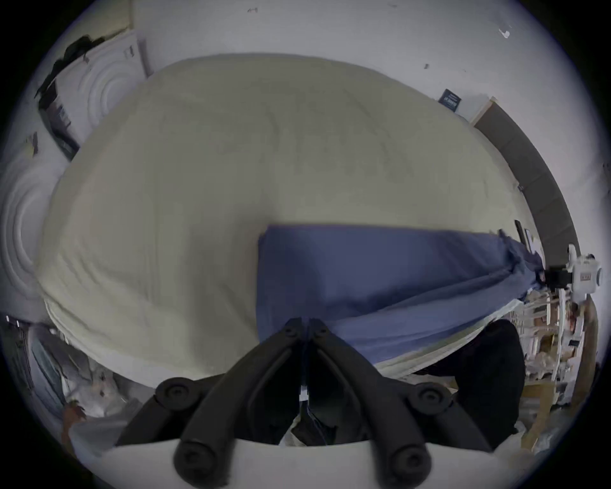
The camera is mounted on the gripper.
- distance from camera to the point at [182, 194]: 19 centimeters
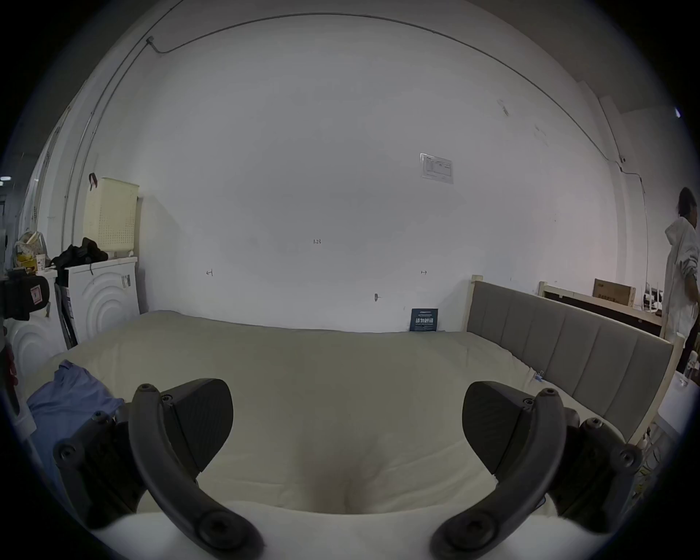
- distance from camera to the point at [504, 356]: 69 centimeters
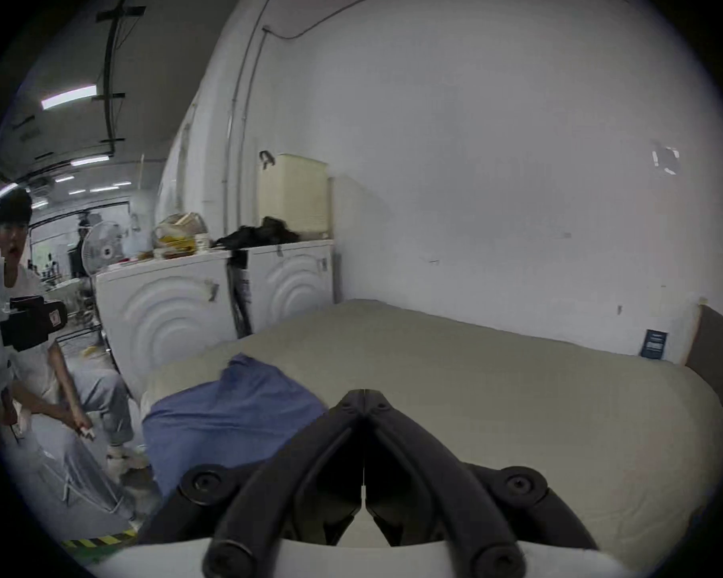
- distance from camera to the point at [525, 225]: 80 centimeters
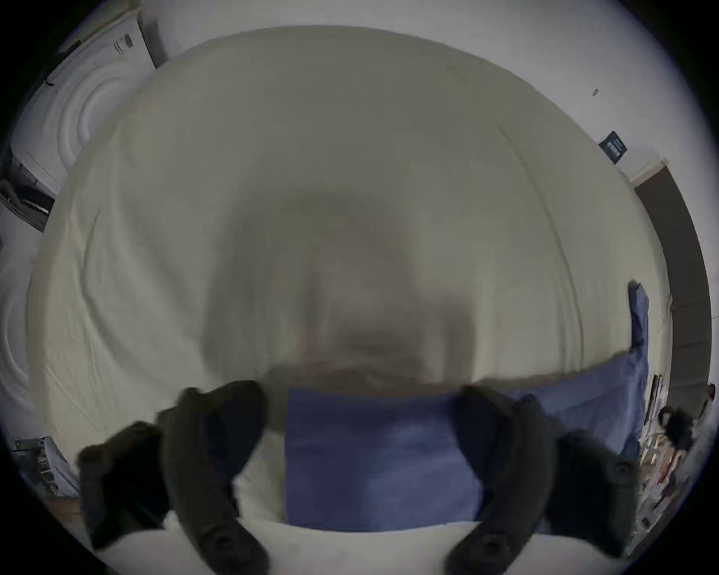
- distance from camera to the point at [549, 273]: 13 centimeters
